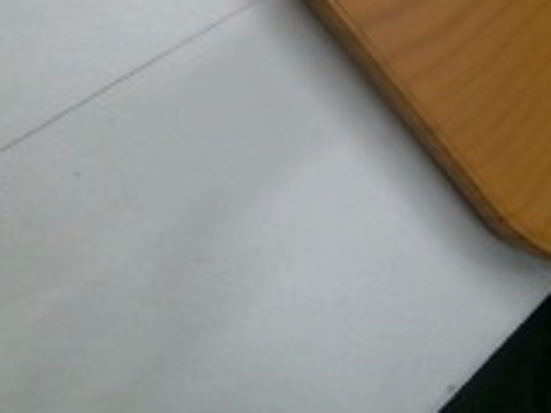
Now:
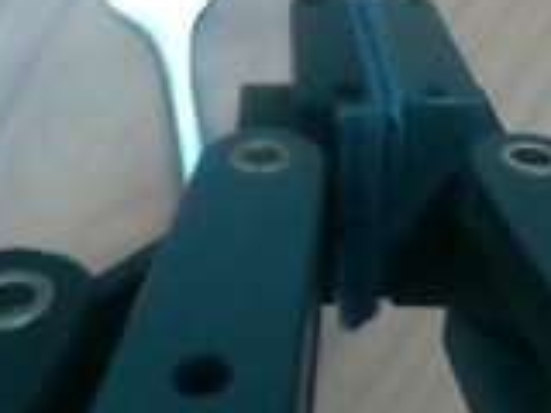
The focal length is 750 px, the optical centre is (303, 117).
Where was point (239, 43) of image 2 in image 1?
out of view
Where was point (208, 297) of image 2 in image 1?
on the gripper
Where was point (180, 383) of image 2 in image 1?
on the gripper
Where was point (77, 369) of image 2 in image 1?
on the gripper
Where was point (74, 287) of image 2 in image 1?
on the gripper
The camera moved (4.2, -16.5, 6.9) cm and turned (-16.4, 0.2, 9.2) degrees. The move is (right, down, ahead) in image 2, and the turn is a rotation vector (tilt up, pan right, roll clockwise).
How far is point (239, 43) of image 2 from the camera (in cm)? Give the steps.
Same point in image 1: out of view, so can't triangulate
Estimated depth ≈ 13.6 cm
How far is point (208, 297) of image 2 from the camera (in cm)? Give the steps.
Same point in image 1: it moves with the camera, so can't triangulate
Estimated depth ≈ 6.0 cm
